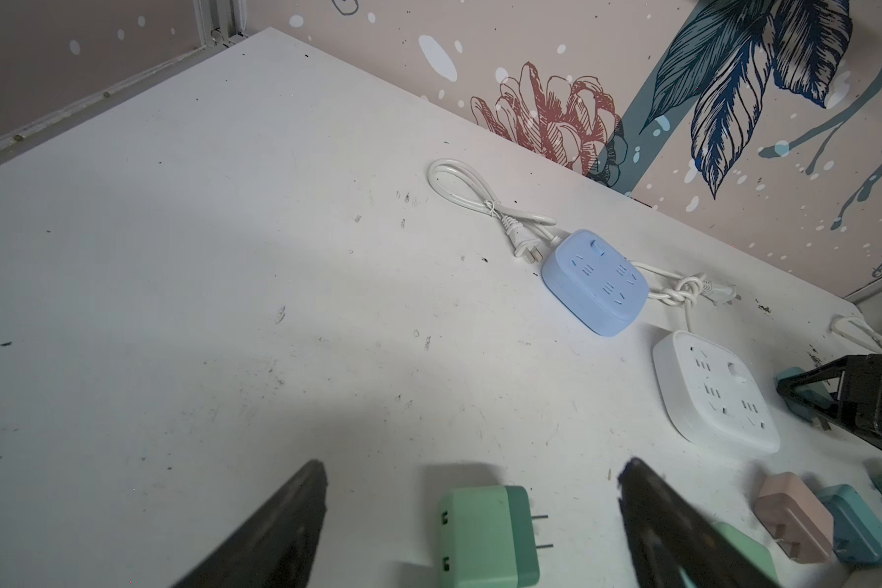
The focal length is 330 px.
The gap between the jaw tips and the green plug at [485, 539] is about 95 millimeters.
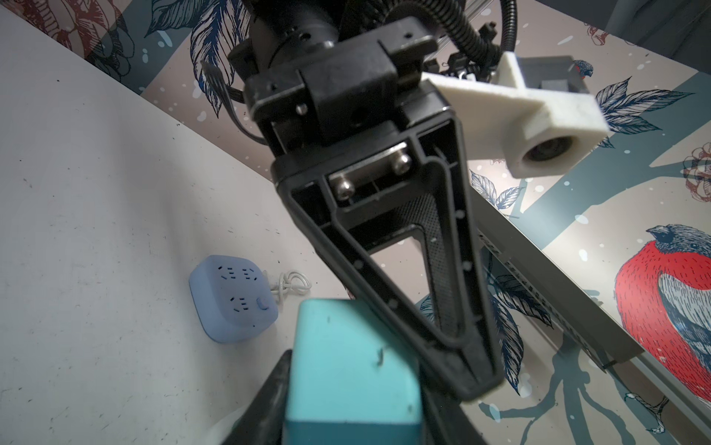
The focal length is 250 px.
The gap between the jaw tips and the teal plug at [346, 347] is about 20 millimeters.
